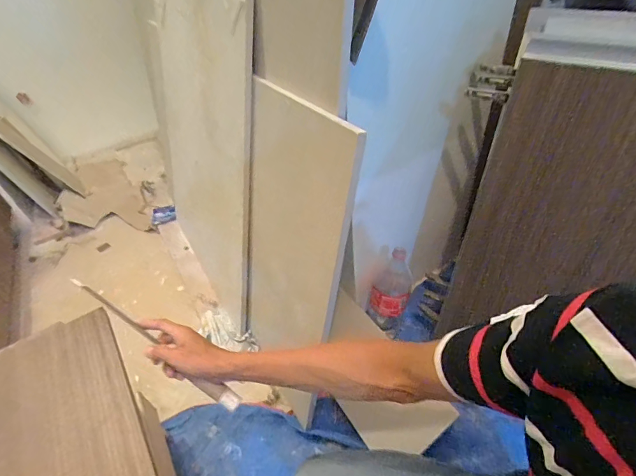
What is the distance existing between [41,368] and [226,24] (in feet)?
2.146

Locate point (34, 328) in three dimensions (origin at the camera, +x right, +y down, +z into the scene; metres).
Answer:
(-0.915, 0.291, 1.159)

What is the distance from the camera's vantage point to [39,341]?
555 mm

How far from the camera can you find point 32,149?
162.9cm

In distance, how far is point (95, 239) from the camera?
60.05 inches

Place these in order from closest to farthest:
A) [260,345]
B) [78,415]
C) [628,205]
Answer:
[78,415] → [628,205] → [260,345]

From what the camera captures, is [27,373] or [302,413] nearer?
[27,373]

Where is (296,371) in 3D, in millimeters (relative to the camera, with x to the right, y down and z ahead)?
(-29, 182, 488)

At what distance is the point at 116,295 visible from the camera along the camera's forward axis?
1.272 m

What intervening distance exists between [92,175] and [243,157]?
1.698 m

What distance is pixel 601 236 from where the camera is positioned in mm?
627

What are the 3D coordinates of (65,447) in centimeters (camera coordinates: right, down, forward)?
(-30.2, 25.1, 42.9)

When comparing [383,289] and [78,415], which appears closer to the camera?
[78,415]

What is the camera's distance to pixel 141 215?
161.2 cm

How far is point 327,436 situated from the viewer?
810mm

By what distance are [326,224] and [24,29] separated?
1.970 m

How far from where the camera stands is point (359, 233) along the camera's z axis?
0.822 meters

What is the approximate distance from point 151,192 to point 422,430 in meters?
1.591

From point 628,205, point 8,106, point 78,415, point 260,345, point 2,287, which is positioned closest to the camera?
point 78,415

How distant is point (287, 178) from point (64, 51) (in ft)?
5.885

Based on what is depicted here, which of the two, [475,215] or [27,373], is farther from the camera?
[475,215]

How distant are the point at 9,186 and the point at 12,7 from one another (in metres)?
0.795

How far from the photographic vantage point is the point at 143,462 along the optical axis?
408mm
